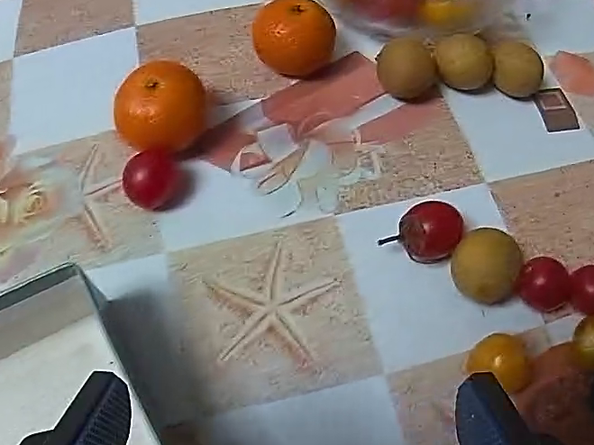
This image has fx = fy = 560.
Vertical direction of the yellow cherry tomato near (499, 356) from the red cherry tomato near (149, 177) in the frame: down
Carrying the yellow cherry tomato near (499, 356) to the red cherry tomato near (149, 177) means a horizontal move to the left in the frame.
